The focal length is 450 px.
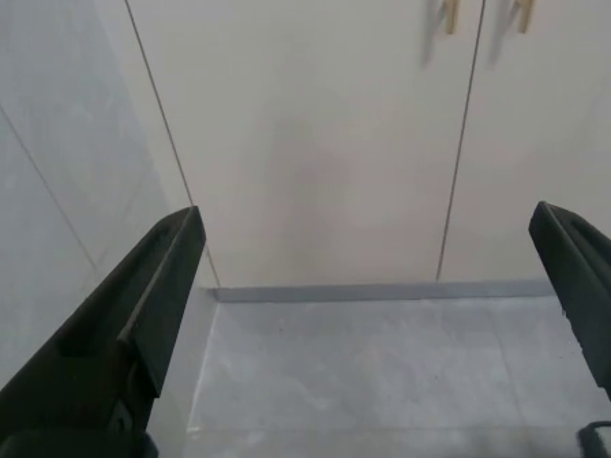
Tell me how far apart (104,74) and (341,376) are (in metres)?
0.594

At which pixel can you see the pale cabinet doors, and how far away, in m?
(310,138), 0.604 m

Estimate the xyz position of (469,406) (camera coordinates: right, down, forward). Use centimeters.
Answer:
(27.9, 30.3, 72.5)

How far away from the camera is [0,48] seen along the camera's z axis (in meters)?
0.370

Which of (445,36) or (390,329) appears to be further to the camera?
(390,329)

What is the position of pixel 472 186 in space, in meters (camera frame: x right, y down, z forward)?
(0.250, -0.064, 0.647)

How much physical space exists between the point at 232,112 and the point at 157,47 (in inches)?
4.44

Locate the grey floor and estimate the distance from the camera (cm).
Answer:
(378, 376), 78.1 cm

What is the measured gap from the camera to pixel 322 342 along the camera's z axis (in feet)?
2.764

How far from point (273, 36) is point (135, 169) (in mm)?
243

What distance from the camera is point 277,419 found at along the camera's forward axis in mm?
737

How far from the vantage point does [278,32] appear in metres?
0.514

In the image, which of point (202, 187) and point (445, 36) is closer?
point (445, 36)

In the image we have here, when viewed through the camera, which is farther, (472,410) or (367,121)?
(472,410)

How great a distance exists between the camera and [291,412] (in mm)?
743

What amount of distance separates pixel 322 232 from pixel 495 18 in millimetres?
384

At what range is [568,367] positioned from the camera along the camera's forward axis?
762mm

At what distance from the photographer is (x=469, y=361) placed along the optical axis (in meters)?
0.790

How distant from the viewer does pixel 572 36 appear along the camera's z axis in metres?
0.502
